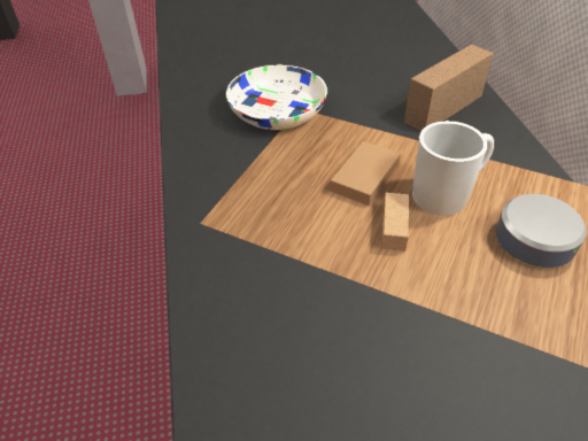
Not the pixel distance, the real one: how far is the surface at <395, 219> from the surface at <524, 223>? 13.3cm.
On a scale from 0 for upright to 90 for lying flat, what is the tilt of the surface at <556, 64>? 0 deg.
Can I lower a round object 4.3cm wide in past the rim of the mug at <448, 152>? Yes.
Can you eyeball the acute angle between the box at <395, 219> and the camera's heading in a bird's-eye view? 10 deg.
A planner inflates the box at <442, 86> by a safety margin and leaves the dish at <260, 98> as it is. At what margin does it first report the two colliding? 11.2cm.
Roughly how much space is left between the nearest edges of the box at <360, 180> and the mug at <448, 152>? 3.2cm.
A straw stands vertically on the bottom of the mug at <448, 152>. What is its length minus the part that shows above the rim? 8.1cm.
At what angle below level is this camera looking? 46 deg.
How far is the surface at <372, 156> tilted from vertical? 90 deg.
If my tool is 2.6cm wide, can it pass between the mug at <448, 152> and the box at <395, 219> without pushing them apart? No.
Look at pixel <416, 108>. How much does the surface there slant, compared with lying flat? 90 deg.
